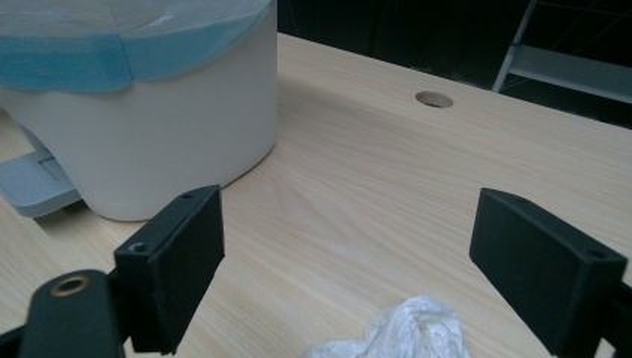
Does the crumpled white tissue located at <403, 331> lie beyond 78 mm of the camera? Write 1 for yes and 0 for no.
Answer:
1
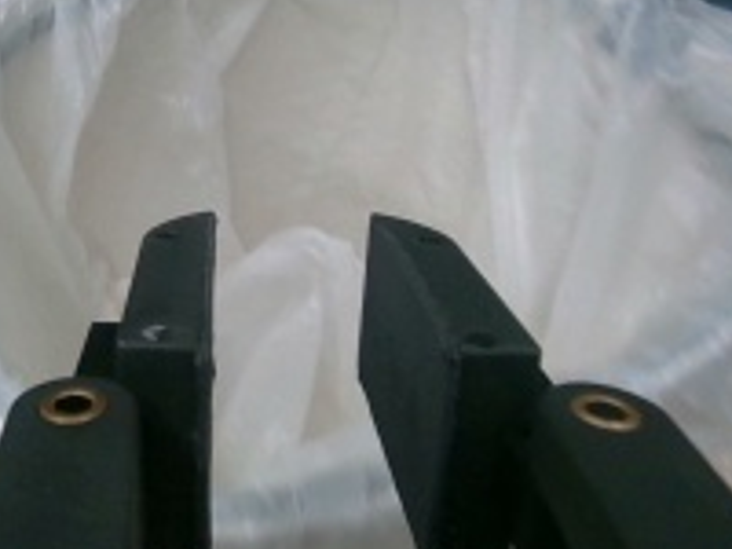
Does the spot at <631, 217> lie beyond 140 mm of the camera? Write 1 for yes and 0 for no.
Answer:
1
